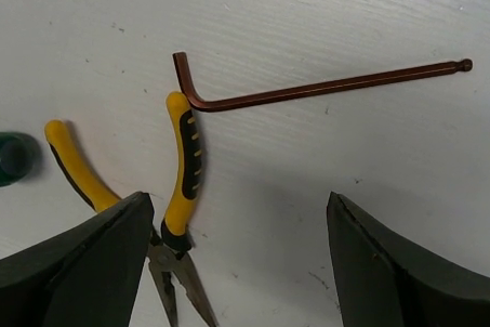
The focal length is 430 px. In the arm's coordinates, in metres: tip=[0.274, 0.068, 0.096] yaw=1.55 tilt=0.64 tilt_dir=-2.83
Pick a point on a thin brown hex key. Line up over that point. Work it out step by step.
Thin brown hex key: at (442, 68)
Going straight down, the gripper lands at: (282, 142)
Gap right in the image ≈ 0.076 m
Gap up in the image ≈ 0.042 m
Image right, in the arm's axes = (cos(yaw), sin(yaw)) = (cos(1.55), sin(1.55)) = (0.021, 1.000)
Image up, in the arm's axes = (-sin(yaw), cos(yaw)) = (-1.000, 0.021)
Move = gap right * image right + gap up * image up = 0.076 * (0.021, 1.000) + 0.042 * (-1.000, 0.021) = (-0.040, 0.077) m
Goal = tip + move = (0.274, 0.068) + (-0.040, 0.077) = (0.234, 0.145) m
Distance to move = sqrt((-0.040)^2 + 0.077^2) = 0.087 m
Lined up already (within 0.02 m)? 0.087 >= 0.02, so no
